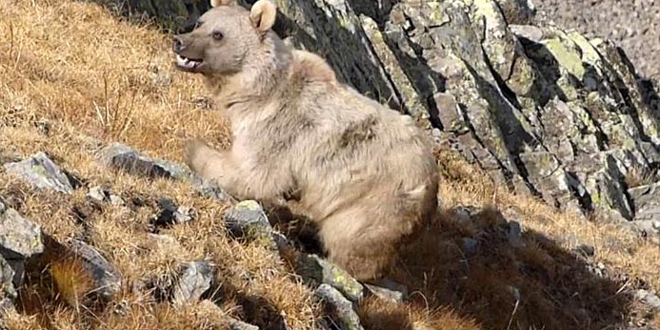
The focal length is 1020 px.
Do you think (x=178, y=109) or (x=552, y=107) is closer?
(x=178, y=109)

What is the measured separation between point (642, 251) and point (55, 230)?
11528 mm

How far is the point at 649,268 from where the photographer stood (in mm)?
13951

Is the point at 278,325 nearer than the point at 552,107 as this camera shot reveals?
Yes

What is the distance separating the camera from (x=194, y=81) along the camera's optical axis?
1208 cm

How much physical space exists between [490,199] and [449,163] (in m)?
1.39

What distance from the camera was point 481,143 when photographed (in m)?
19.1

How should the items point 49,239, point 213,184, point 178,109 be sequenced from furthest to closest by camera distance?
point 178,109, point 213,184, point 49,239

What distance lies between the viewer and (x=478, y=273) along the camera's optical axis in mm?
10561

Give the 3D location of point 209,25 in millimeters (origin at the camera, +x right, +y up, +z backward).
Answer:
(-966, 1115, -8215)

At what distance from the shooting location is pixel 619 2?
178 ft

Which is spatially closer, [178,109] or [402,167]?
[402,167]

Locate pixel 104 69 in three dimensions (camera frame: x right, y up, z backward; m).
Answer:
(-2.41, 1.02, -10.97)

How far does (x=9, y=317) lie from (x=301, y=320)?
1956 millimetres

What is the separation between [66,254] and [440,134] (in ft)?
42.8

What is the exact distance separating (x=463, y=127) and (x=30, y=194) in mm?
13513

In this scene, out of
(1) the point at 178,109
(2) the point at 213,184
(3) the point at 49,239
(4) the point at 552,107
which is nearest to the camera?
(3) the point at 49,239

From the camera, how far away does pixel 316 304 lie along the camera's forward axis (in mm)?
6557

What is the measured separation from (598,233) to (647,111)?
11.5 meters

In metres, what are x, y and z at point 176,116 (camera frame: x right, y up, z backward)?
(-1.55, 0.49, -10.42)

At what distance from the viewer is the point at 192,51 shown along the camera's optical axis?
802 cm

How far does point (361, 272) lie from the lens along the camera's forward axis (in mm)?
7935

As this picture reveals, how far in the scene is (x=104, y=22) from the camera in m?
13.1
